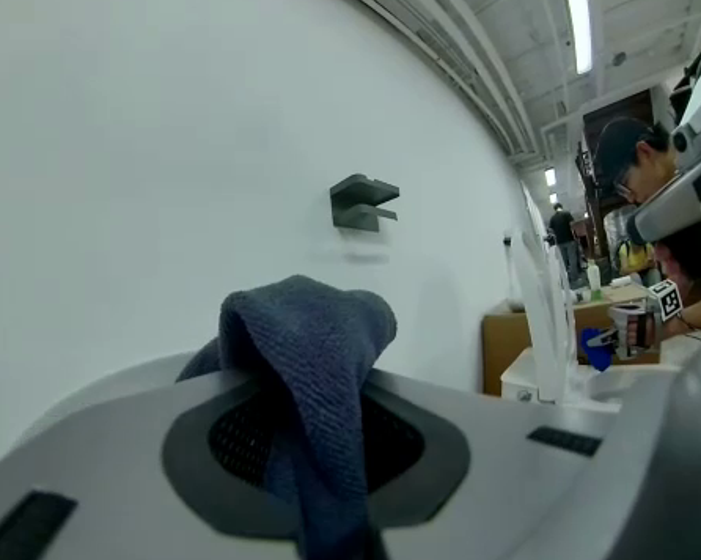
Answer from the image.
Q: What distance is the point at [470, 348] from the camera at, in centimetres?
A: 102.6 cm
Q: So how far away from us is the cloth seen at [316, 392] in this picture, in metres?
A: 0.076 m
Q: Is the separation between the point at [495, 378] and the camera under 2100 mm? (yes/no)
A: yes
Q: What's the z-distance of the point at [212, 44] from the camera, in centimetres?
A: 35.1 cm
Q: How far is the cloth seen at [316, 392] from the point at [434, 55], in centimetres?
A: 230.3 cm
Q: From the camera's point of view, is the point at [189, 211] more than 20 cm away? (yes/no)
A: yes
